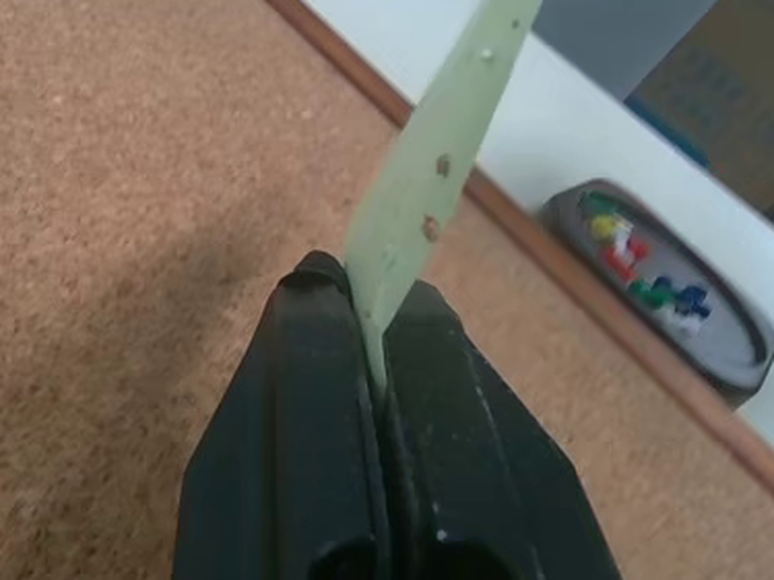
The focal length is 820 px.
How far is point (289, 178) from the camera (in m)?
0.199
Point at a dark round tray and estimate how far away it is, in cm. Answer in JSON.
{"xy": [733, 358], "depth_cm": 26.9}
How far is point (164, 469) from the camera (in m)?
0.119
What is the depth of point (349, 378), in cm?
6.8
